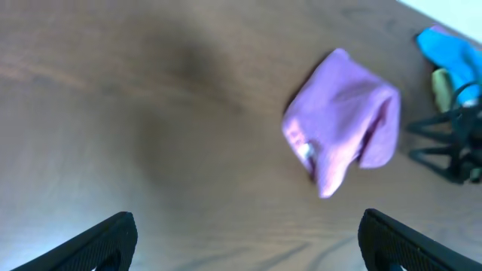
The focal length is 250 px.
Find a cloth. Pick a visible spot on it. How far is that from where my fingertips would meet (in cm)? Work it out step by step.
Where the fingertips would meet: at (240, 222), depth ≈ 9.5 cm
Cloth: at (340, 120), depth ≈ 34.2 cm
Forward = object depth - fingertip depth = 34.2 - 9.5 = 24.7 cm
Right of the fingertips ≈ 13.8 cm
Down from the fingertips ≈ -5.6 cm
Total distance = sqrt(forward^2 + right^2 + down^2) = sqrt(24.7^2 + 13.8^2 + (-5.6)^2) = 28.8 cm
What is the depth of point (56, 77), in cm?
25.4
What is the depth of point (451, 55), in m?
0.588
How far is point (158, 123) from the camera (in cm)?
29.1
